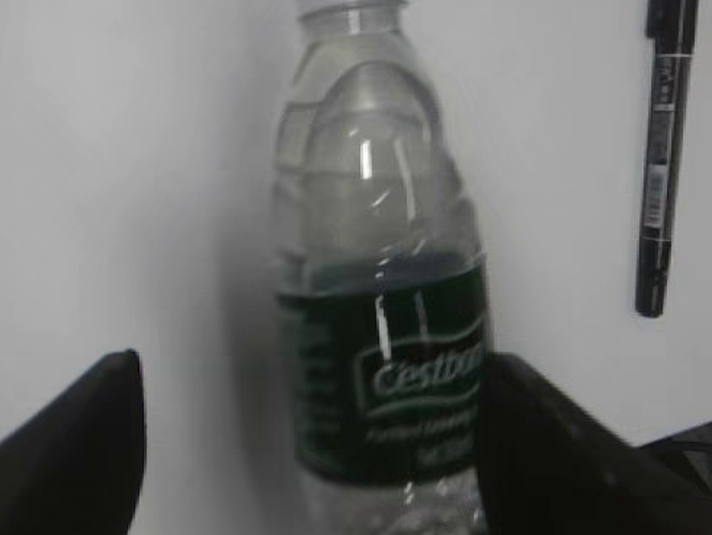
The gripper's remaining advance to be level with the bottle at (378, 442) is 5.4 cm.
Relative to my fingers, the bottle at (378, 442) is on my right.
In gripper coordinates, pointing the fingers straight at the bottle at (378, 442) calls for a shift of 2.0 cm to the right and 5.2 cm down.
